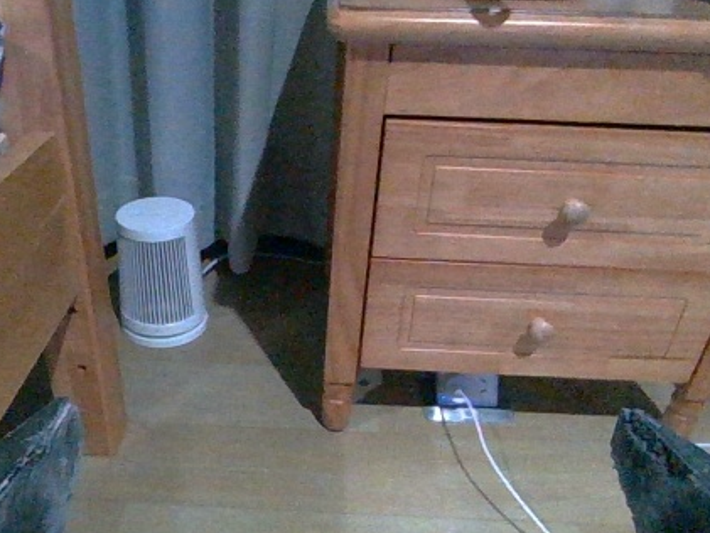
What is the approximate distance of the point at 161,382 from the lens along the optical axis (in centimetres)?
92.0

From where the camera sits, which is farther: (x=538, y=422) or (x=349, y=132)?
(x=538, y=422)

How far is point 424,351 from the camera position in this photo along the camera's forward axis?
77.1 centimetres

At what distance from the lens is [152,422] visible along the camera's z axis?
0.85 m

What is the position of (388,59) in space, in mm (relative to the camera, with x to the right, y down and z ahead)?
(29, -186, 619)

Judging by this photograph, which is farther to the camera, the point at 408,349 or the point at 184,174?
the point at 184,174

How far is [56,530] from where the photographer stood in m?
0.09

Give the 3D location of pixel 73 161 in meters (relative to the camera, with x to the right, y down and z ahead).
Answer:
(-0.256, -0.096, 0.591)

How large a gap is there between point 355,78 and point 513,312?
307 millimetres

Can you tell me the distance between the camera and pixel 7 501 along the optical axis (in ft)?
0.24

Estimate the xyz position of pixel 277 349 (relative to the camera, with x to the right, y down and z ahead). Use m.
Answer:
(-0.117, 0.126, 1.006)

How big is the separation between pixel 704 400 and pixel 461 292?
0.33 m

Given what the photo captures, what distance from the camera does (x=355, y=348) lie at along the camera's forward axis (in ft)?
2.52

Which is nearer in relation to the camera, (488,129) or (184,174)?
(488,129)

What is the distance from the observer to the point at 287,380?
0.95 metres

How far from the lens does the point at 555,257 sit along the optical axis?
0.71 meters

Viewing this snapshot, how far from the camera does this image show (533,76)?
62.9 centimetres

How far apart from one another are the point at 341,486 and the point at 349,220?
32.4 cm

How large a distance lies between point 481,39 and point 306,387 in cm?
52.8

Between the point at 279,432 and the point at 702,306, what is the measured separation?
1.668 feet

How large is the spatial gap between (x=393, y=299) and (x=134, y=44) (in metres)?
0.53
